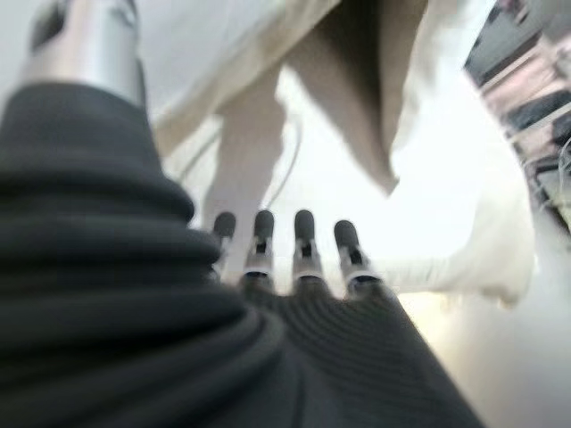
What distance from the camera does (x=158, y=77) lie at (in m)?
0.19

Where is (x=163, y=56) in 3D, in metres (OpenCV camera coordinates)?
(-0.072, -0.112, 0.191)

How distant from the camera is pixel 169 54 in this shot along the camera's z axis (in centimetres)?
19.4

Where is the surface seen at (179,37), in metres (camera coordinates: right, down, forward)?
(-0.063, -0.131, 0.199)

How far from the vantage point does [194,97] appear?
0.668 feet

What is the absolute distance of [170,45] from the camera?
0.638ft

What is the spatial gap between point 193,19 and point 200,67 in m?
0.04

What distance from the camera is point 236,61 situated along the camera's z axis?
22.5 cm

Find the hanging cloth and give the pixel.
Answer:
[357, 98]

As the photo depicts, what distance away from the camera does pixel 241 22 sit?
0.23 meters

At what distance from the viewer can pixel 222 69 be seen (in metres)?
0.22

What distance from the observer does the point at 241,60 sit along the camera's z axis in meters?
0.23
